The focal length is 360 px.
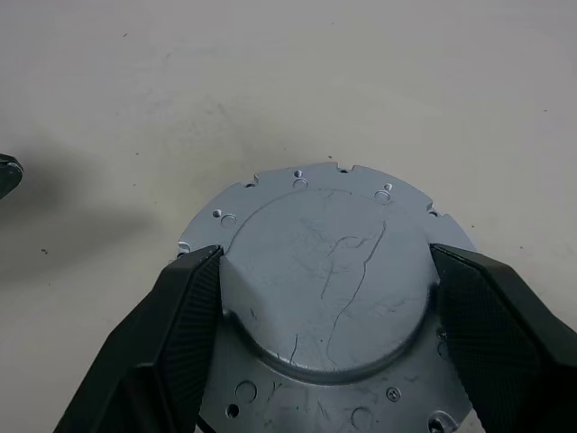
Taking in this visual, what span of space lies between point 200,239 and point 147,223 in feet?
0.202

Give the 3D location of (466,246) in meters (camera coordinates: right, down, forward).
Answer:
(0.053, 0.009, 0.102)

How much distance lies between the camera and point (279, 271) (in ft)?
0.312

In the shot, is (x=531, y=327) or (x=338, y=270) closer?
(x=531, y=327)

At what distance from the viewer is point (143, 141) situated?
19.2 cm

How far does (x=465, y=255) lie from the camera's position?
87mm

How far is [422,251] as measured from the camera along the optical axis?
9.8 centimetres

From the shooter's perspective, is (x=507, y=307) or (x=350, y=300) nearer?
(x=507, y=307)

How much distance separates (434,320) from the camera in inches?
3.57

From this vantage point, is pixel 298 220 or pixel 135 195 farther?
pixel 135 195

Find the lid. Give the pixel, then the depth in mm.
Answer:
(334, 299), 90 mm

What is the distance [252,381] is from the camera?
0.082 m

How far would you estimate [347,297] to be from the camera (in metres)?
0.090

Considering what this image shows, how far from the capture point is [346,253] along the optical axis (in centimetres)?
9.8

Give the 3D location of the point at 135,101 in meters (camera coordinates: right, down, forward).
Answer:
(-0.090, -0.070, 0.215)

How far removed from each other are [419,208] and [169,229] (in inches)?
4.00

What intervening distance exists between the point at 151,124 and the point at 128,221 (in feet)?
0.234

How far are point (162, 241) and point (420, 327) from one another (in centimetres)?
10.6
